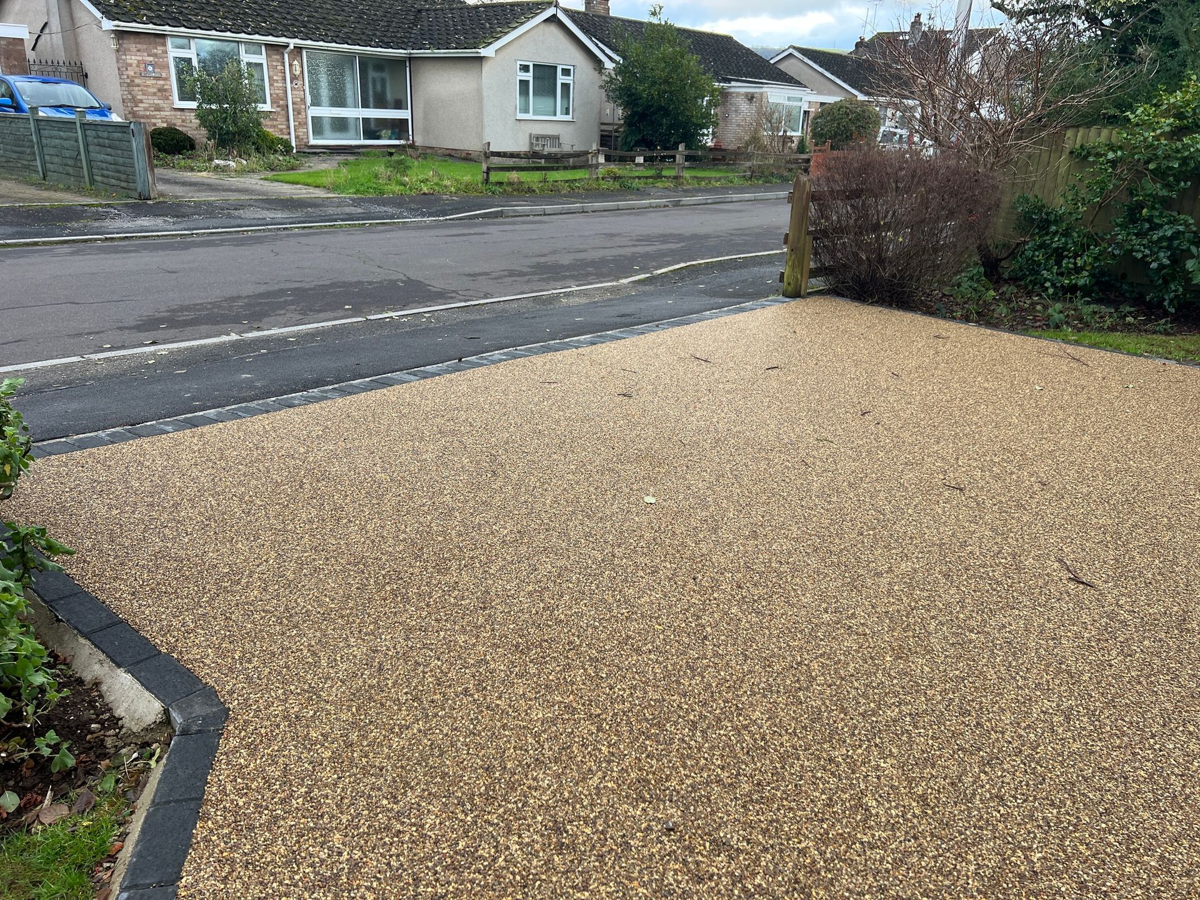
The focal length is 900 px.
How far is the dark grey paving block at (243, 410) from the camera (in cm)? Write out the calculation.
Endpoints: (226, 420), (265, 412)
Physical span ~ 26.2 cm
Span in the image = sqrt((265 - 226)**2 + (420 - 412)**2) = 40 px
Distance from the camera = focal length * physical span / span in the image = 900 * 26.2 / 40 = 589.5 cm
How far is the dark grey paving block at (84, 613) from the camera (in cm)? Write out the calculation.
Endpoints: (46, 602), (121, 621)
Physical span ~ 28.5 cm
Span in the image = sqrt((121 - 46)**2 + (621 - 602)**2) = 77 px
Distance from the camera = focal length * physical span / span in the image = 900 * 28.5 / 77 = 333.1 cm
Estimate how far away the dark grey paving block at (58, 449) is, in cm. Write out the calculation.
Endpoints: (33, 455), (78, 447)
Physical span ~ 26.7 cm
Span in the image = sqrt((78 - 33)**2 + (455 - 447)**2) = 46 px
Distance from the camera = focal length * physical span / span in the image = 900 * 26.7 / 46 = 522.4 cm
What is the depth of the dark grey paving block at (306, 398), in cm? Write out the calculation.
Endpoints: (283, 402), (335, 392)
Physical span ~ 36.5 cm
Span in the image = sqrt((335 - 283)**2 + (402 - 392)**2) = 53 px
Distance from the camera = focal length * physical span / span in the image = 900 * 36.5 / 53 = 619.8 cm
